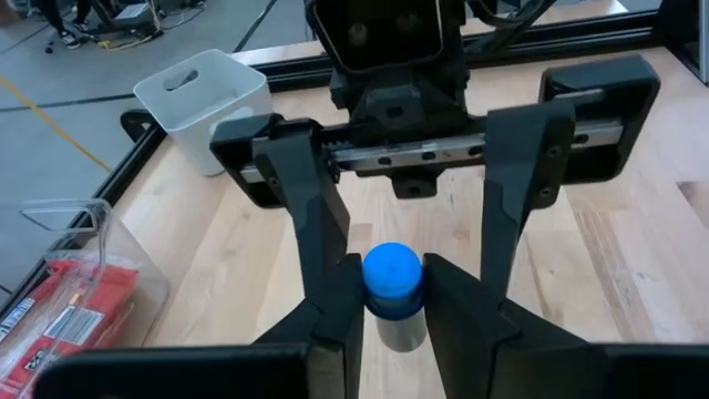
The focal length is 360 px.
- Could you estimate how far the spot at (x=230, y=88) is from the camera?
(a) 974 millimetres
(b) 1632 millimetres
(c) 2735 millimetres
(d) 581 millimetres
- d
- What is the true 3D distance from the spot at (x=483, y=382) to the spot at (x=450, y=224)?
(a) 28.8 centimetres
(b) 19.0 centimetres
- a
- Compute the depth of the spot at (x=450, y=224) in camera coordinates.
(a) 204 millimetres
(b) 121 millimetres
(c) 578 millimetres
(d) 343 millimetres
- d
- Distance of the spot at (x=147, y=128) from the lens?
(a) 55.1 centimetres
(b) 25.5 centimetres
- a
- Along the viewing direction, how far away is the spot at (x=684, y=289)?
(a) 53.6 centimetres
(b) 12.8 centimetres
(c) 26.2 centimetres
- c
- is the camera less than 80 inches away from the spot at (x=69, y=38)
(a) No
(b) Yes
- a
